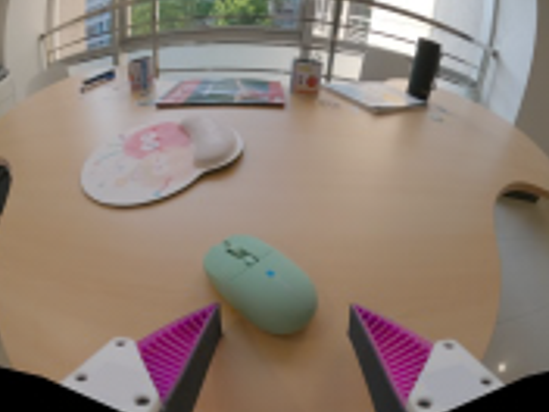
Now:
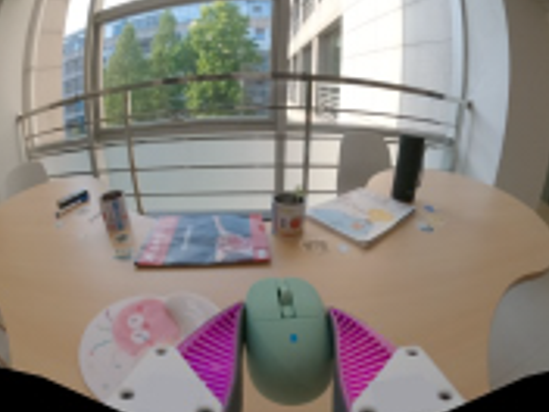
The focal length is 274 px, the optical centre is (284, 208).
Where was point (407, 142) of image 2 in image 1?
[425, 44]
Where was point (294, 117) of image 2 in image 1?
[321, 31]
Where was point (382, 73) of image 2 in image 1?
[413, 8]
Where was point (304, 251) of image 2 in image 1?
[317, 106]
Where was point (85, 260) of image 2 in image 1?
[107, 110]
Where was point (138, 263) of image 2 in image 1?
[159, 104]
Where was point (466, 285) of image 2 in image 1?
[472, 163]
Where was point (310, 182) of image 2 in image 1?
hidden
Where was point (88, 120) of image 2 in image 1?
[114, 28]
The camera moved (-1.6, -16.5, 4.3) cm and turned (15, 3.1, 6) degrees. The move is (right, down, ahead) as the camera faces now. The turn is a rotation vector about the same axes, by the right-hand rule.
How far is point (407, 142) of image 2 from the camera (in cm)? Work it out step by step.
Match in image 1: (425, 44)
Lens distortion: too large to triangulate
Depth by eye ≈ 74.9 cm
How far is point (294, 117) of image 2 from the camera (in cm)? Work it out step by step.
Match in image 1: (321, 31)
Lens distortion: too large to triangulate
Depth by eye ≈ 192.2 cm
